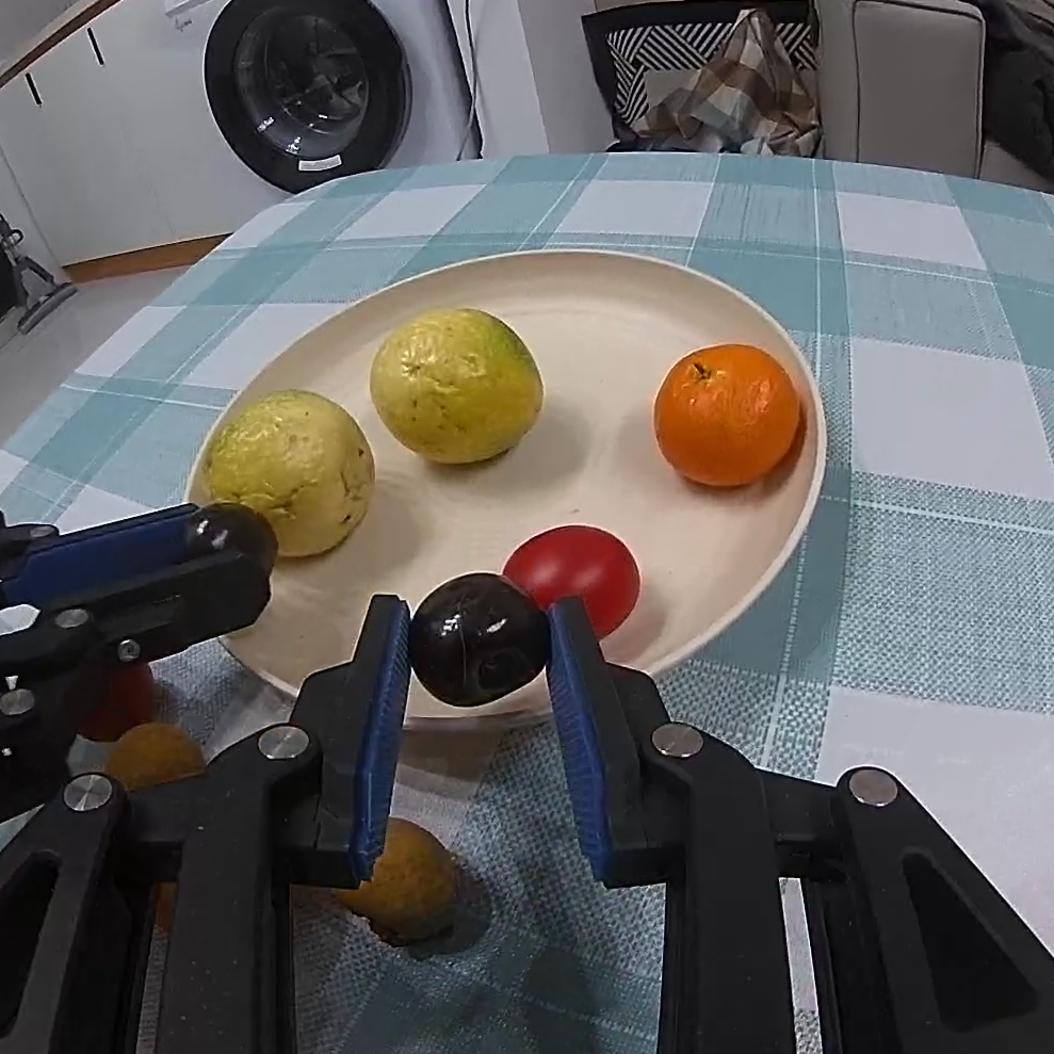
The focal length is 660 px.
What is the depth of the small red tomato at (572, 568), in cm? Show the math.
True size: about 3.0 cm
Opposite edges: (521, 544), (638, 601)
Apparent size = sqrt((638 - 521)^2 + (601 - 544)^2) = 130 px
Depth = focal length * true size / apparent size = 660 * 3.0 / 130 = 15.2 cm
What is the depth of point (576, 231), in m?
0.326
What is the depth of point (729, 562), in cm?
15.6
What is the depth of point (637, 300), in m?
0.235
